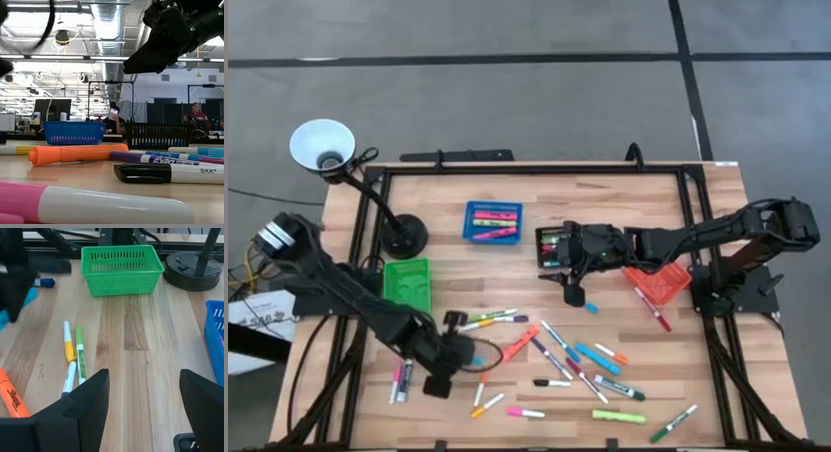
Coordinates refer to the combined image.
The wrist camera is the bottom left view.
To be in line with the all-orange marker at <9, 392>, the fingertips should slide 15.4 cm left.
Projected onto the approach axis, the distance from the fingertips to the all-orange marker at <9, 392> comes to 11.3 cm.
